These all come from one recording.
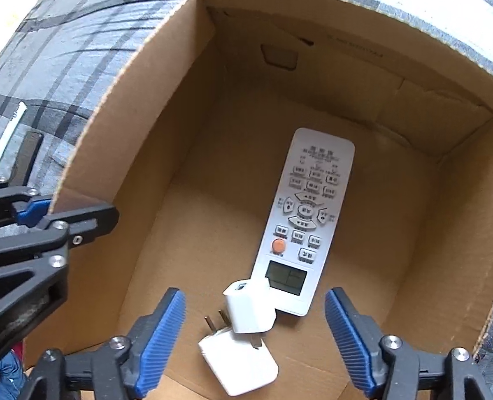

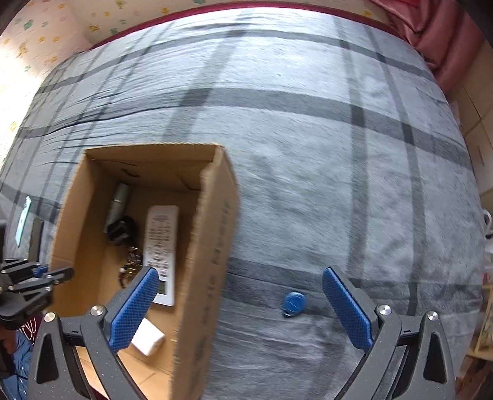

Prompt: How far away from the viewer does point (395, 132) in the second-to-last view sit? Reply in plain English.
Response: Relative to the camera, point (395, 132) in the second-to-last view sits at a depth of 17.9 cm.

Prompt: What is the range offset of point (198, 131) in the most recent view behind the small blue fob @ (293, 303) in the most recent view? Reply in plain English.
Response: The additional distance from the camera to point (198, 131) in the most recent view, beyond the small blue fob @ (293, 303) in the most recent view, is 10.5 cm.

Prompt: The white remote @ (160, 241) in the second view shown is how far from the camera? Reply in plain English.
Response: Seen from the camera, the white remote @ (160, 241) in the second view shown lies at a depth of 24.0 cm.

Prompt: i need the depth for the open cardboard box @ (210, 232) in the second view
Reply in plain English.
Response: The camera sees the open cardboard box @ (210, 232) in the second view at a depth of 16.4 cm.

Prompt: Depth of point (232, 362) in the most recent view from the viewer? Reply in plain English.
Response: The z-distance from the camera to point (232, 362) in the most recent view is 19.4 cm.

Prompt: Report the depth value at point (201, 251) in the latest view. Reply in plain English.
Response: Point (201, 251) in the latest view sits 15.0 cm from the camera.

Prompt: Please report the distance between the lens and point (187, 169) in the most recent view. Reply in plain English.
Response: Seen from the camera, point (187, 169) in the most recent view lies at a depth of 21.7 cm.

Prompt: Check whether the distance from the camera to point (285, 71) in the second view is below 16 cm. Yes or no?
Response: no

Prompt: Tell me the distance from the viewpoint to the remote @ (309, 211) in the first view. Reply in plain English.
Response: The estimated depth of the remote @ (309, 211) in the first view from the camera is 16.9 cm.

